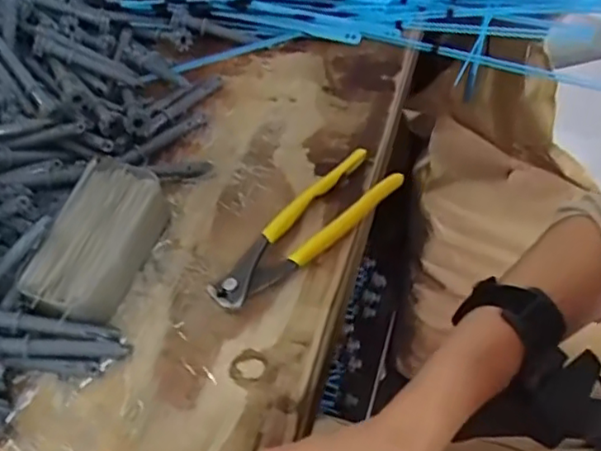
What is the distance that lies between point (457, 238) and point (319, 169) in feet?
1.806

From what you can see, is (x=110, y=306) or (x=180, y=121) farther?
(x=180, y=121)

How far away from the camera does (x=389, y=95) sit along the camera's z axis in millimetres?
547

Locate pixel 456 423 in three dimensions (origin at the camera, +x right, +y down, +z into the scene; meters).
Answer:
(0.083, 0.105, 0.325)

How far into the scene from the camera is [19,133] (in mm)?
495

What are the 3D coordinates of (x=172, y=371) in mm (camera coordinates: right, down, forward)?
(-85, 97, 409)

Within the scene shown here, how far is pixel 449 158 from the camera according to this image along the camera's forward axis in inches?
37.41

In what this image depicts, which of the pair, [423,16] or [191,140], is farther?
[423,16]

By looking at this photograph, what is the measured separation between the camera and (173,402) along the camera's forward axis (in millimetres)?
396

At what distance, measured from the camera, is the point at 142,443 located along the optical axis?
1.252 ft

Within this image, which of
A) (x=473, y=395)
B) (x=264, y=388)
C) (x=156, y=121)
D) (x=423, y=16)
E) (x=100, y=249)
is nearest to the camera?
(x=473, y=395)

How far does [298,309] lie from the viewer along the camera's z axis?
1.386ft

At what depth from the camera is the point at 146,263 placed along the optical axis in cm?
46.3

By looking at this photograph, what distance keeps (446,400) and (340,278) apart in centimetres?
13.6

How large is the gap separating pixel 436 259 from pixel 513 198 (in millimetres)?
177

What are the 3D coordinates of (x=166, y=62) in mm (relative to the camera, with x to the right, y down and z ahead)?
(-127, -154, 585)

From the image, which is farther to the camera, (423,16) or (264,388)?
(423,16)

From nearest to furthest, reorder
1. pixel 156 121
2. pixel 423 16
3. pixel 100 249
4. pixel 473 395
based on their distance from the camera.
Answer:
pixel 473 395 < pixel 100 249 < pixel 156 121 < pixel 423 16

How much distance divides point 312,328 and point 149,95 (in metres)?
0.284

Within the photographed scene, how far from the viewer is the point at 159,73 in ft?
1.855

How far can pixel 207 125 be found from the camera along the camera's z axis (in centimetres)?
55.4

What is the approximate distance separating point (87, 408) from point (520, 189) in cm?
69.1

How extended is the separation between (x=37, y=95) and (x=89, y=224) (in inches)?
5.70
